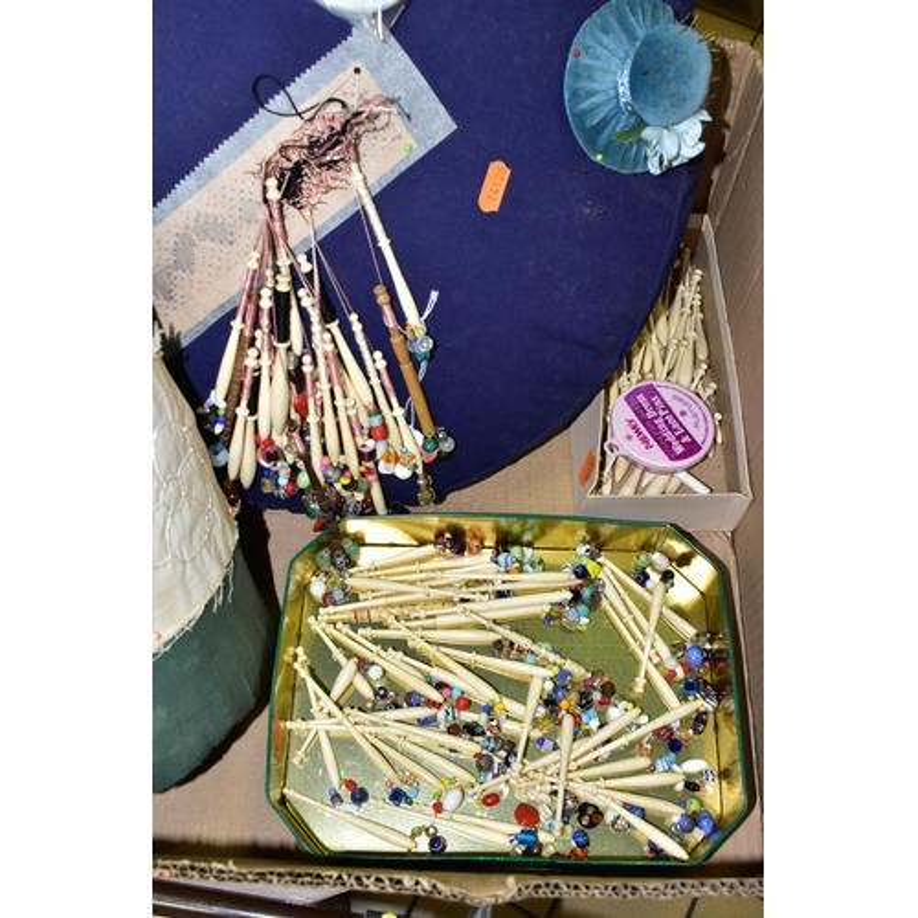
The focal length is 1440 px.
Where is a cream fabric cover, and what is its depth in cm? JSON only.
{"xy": [182, 516], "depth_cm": 71.5}
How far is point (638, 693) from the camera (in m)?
0.890
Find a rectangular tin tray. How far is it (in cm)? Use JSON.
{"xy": [564, 639], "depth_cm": 90.7}
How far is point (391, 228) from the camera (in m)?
0.787
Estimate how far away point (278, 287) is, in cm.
77.7
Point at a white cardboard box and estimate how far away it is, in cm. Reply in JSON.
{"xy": [711, 469], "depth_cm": 99.3}
